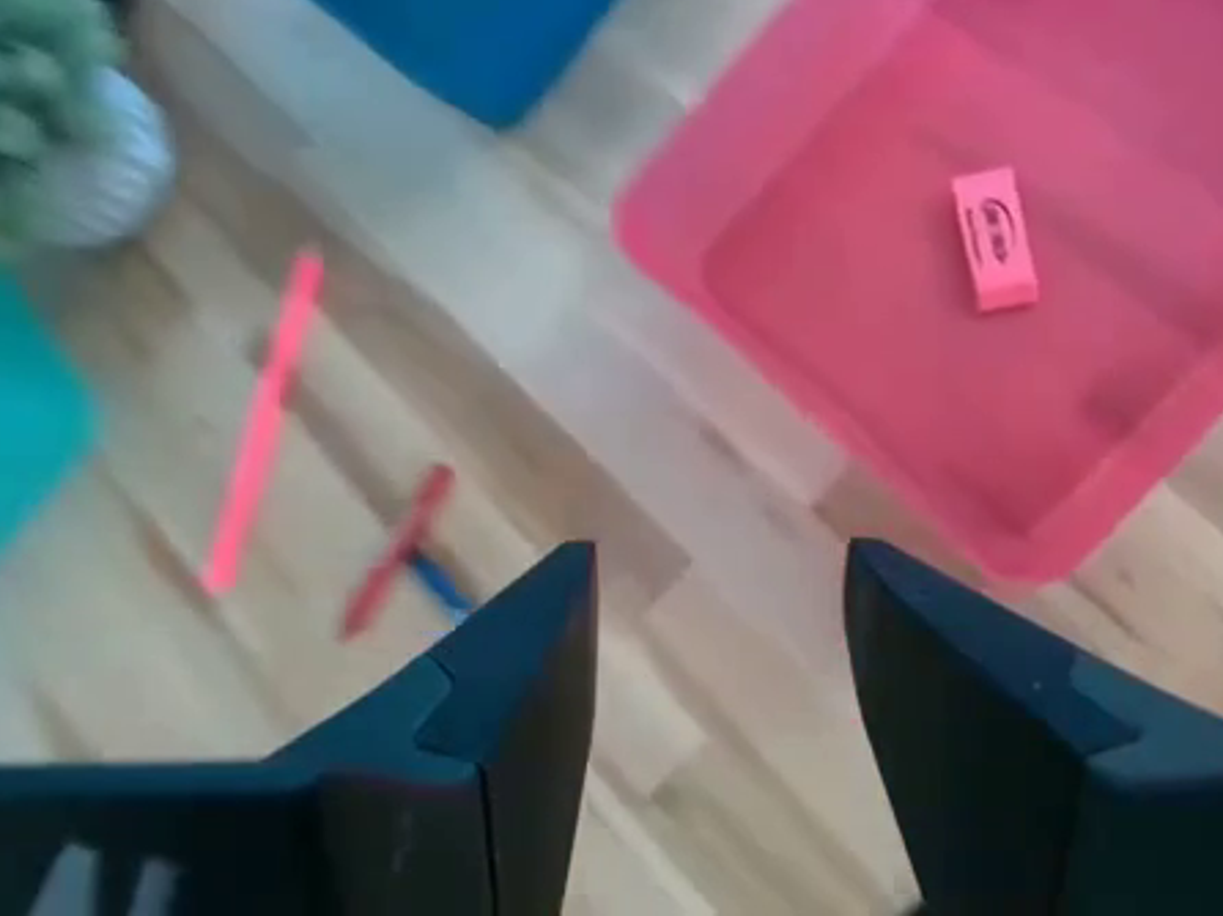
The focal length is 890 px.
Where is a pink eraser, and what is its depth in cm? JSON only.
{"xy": [994, 239], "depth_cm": 32.4}
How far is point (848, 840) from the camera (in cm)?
31.8
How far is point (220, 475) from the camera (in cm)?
42.0
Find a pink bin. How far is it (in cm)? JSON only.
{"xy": [1180, 256], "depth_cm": 31.1}
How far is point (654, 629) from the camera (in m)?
0.35
